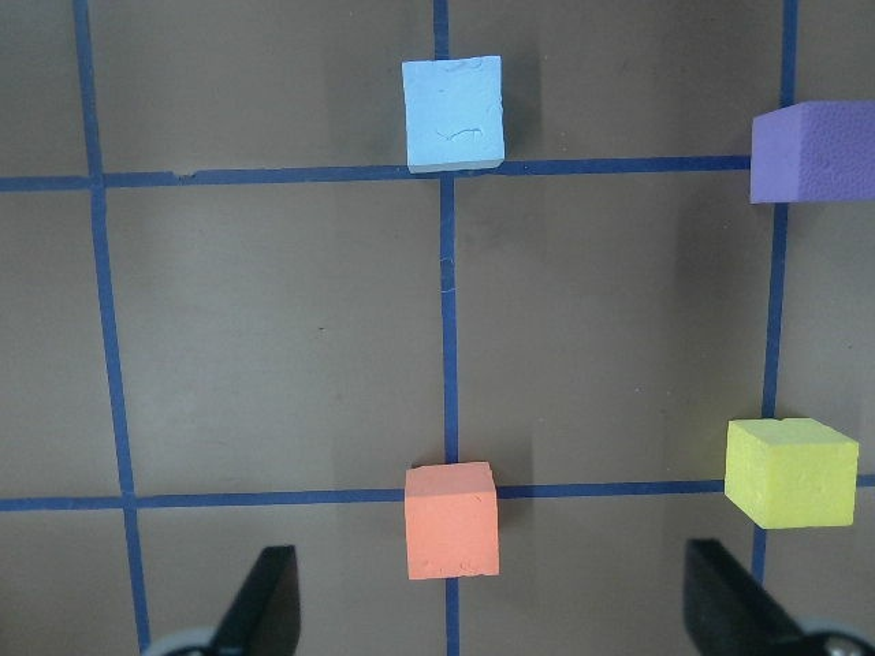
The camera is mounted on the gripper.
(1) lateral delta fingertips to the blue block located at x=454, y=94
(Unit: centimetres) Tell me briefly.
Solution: Approximately 0.4 centimeters to the left.
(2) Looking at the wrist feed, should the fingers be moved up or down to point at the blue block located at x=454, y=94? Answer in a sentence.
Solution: Move up in the image.
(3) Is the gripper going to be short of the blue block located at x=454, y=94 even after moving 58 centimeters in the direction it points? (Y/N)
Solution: N
